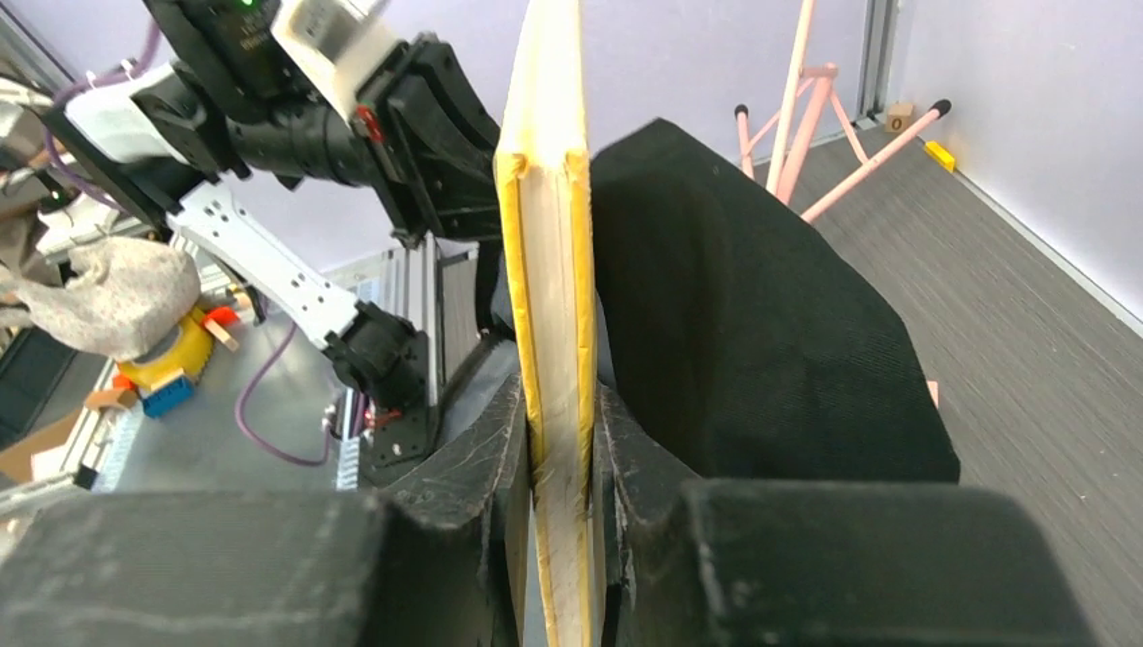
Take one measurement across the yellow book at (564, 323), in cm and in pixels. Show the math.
Physical size ~ 1.3 cm
Edges: (515, 325), (593, 322)
Apparent size = sqrt((593 - 515)**2 + (325 - 322)**2) = 78 px
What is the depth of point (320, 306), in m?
0.616
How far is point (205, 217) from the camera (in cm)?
56.3
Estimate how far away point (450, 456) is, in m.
0.093
